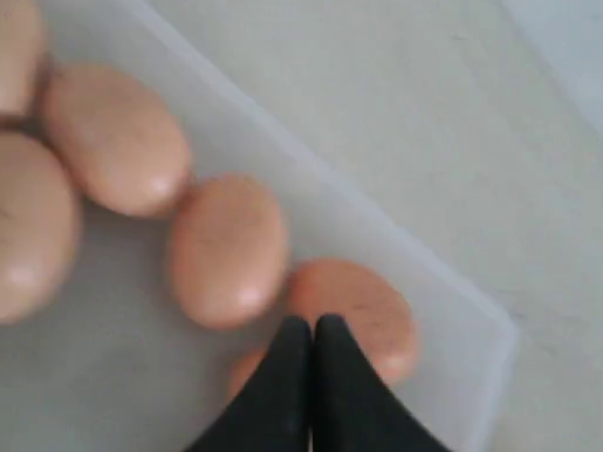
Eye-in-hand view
Tell me if pixel (479, 19) is nearer to the camera than 25 cm. Return a boolean. false
Tell me if pixel (219, 302) is nearer to the camera than 10 cm. Return a boolean. false
Tell me if pixel (348, 70) is nearer to the camera than 10 cm. Return a boolean. false
Tell me if pixel (201, 212) is nearer to the camera than 9 cm. Return a boolean. false
